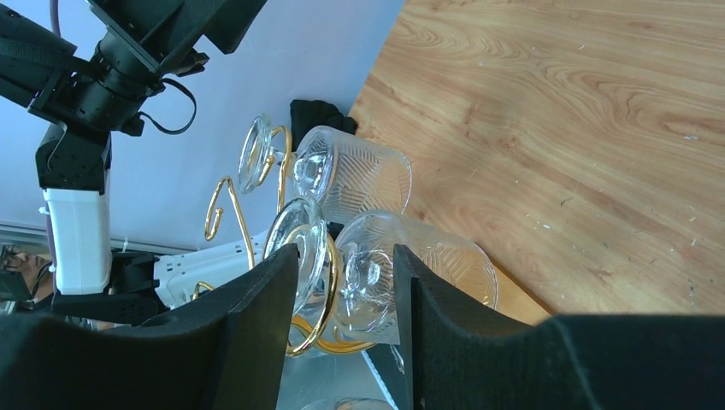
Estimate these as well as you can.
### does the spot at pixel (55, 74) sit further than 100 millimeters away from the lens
yes

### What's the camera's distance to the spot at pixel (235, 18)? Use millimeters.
373 millimeters

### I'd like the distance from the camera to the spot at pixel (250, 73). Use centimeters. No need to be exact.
75 centimeters

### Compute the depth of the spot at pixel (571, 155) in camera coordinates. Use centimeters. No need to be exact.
42 centimeters

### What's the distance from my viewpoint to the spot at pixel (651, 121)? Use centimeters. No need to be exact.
36 centimeters

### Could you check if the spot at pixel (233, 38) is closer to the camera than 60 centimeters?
yes

